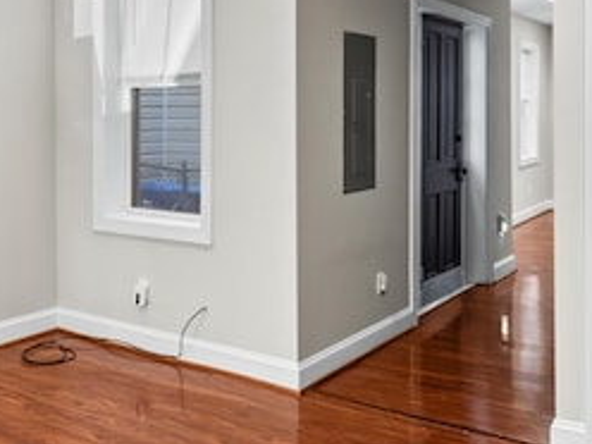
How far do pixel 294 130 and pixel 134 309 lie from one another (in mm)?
1506

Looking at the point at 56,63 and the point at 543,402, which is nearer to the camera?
the point at 543,402

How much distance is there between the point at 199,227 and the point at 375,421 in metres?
1.37

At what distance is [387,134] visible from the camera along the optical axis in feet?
14.9

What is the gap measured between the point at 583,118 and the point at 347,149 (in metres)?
1.48

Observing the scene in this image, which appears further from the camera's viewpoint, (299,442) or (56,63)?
(56,63)

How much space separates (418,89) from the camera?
4760 millimetres

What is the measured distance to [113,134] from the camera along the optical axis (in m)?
4.47

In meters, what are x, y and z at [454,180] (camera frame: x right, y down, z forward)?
(1.18, -0.33, 5.71)

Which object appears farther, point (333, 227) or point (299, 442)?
point (333, 227)

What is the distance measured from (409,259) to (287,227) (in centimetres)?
128

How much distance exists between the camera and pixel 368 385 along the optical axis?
13.1ft

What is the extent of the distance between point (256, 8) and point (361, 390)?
196cm

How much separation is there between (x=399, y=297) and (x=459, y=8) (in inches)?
80.8

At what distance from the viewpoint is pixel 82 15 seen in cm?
446

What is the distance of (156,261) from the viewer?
4358 millimetres

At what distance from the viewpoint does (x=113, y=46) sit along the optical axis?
4381 millimetres

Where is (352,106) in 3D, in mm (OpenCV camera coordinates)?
(306, -644, 4157)

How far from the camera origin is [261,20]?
3.77 m

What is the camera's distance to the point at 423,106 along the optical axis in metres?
5.08

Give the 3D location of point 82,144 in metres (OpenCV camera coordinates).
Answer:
(-1.29, -0.48, 4.59)
